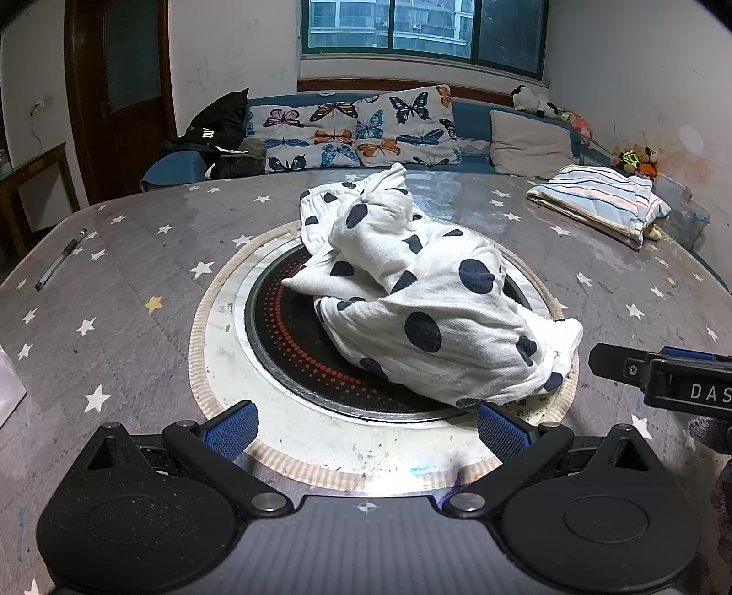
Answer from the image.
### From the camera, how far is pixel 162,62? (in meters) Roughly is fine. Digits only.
1.32

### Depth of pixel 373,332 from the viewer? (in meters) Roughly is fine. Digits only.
0.19

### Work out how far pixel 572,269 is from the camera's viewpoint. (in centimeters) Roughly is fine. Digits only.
32

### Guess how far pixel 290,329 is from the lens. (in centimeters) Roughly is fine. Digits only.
25

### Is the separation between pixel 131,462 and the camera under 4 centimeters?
No

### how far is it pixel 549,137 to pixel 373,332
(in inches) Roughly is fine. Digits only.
87

